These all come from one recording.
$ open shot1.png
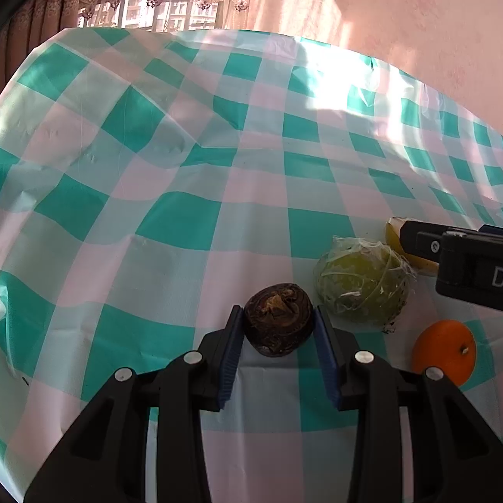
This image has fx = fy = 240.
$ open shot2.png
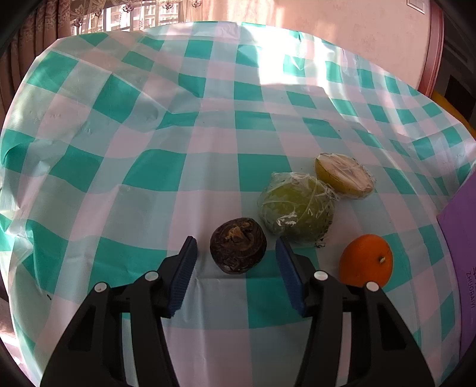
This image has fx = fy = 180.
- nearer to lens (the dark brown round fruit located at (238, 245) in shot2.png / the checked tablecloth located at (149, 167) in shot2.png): The dark brown round fruit.
